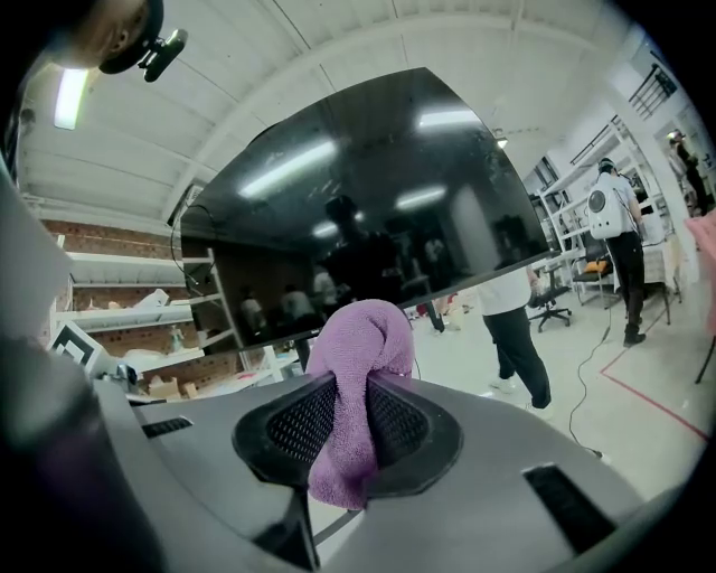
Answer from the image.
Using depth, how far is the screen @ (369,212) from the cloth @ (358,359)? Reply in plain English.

Taking depth into account, the screen @ (369,212) and the cloth @ (358,359) are 355mm apart.

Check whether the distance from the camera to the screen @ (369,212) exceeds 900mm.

no

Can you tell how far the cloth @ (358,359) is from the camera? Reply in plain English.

Relative to the camera, the cloth @ (358,359) sits at a depth of 100mm.

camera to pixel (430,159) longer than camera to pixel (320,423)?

yes

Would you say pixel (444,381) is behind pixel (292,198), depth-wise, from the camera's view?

yes

